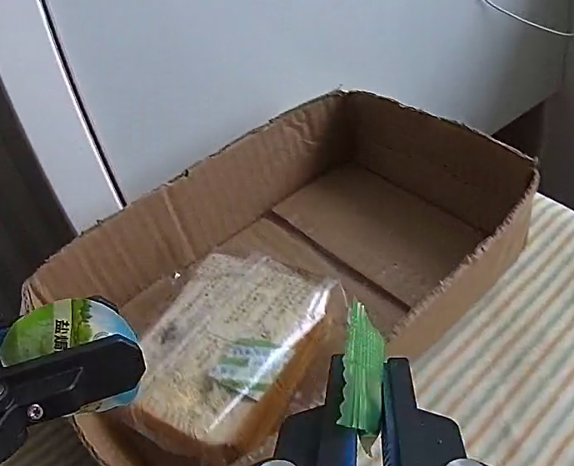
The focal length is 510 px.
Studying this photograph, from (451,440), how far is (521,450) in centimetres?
15.3

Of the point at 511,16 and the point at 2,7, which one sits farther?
the point at 511,16

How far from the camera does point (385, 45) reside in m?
0.43

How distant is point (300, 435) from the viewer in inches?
3.59

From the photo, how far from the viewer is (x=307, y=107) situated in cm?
34.9

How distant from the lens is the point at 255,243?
340 millimetres

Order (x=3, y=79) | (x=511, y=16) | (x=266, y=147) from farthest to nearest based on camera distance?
(x=511, y=16)
(x=266, y=147)
(x=3, y=79)

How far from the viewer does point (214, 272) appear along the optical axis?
0.28 m

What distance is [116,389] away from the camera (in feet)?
0.49

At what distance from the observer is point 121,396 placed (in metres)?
0.15

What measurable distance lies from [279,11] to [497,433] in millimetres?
315

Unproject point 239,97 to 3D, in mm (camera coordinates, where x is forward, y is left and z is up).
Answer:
(375, 37, 101)

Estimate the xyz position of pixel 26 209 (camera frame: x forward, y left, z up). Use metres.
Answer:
(0.435, 0.245, 0.022)

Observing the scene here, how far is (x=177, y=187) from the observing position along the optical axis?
1.025 ft

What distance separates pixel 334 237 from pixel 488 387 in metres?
0.14

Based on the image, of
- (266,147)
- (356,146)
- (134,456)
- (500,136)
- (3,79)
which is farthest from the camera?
(500,136)

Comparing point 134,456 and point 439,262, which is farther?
point 439,262

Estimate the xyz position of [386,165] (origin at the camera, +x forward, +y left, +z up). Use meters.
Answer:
(0.360, -0.071, 0.049)

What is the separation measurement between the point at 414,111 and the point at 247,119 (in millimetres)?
134

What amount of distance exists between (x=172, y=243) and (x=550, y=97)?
2.047 feet

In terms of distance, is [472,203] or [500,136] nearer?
[472,203]

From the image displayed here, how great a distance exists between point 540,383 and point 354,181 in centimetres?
19.7

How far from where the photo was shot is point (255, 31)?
13.95 inches
